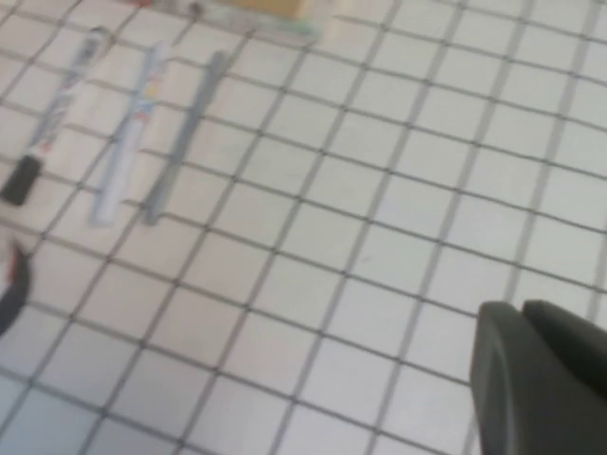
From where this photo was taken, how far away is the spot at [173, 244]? I'd estimate 369 millimetres.
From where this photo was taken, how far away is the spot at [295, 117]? I'd estimate 415 millimetres.
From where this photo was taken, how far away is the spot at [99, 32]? I'd estimate 459 millimetres.
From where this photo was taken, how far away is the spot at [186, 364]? I'd estimate 331 millimetres.
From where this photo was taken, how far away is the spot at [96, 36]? I'd estimate 457 millimetres.
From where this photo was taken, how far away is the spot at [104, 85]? I'd estimate 433 millimetres.
